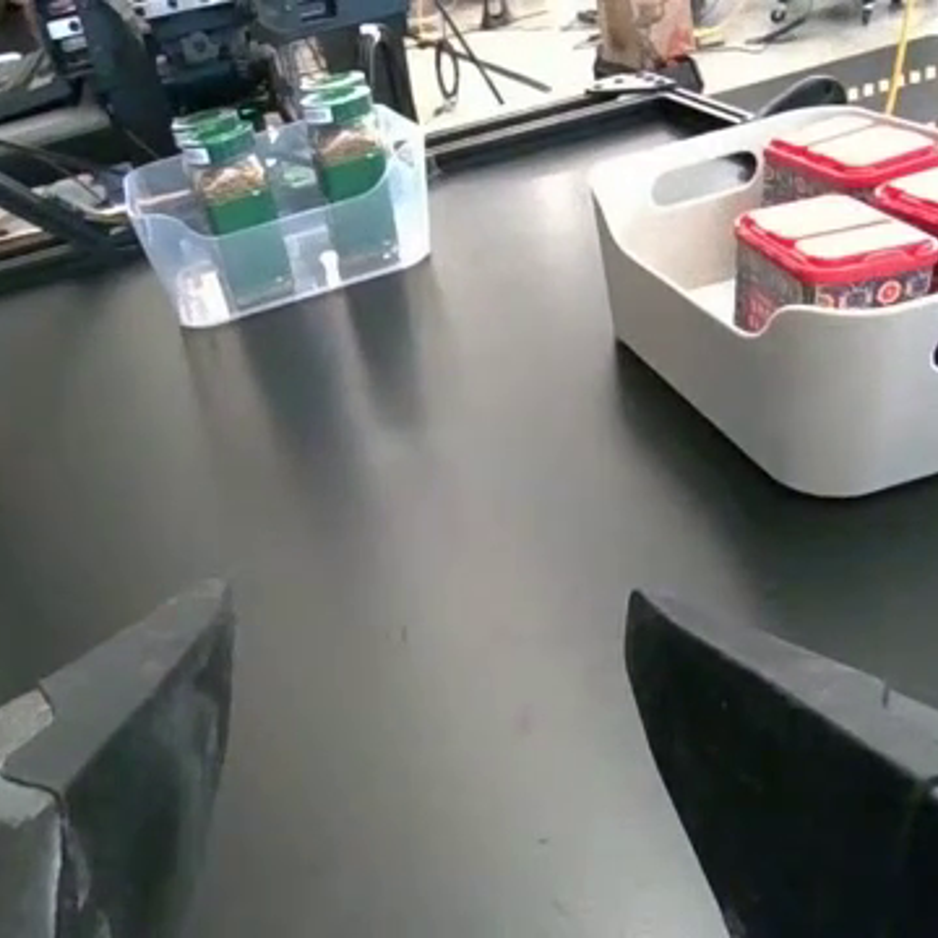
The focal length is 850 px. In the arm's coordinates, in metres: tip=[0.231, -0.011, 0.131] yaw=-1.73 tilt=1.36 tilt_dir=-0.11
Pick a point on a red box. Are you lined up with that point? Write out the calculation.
Red box: at (827, 256)
Spot straight below the gripper: below the image
Offset right in the image ≈ 0.143 m
Offset up in the image ≈ 0.199 m
Image right, in the arm's axes = (cos(yaw), sin(yaw)) = (cos(-1.73), sin(-1.73)) = (-0.159, -0.987)
Image up, in the arm's axes = (-sin(yaw), cos(yaw)) = (0.987, -0.159)
Move = offset right × image right + offset up × image up = 0.143 × (-0.159, -0.987) + 0.199 × (0.987, -0.159) = (0.174, -0.173) m
Target = tip + move = (0.231, -0.011) + (0.174, -0.173) = (0.405, -0.184) m
Length of the move = √(0.174² + (-0.173)²) = 0.245 m
Lined up (within 0.02 m)? 0.245 ≥ 0.02, so no
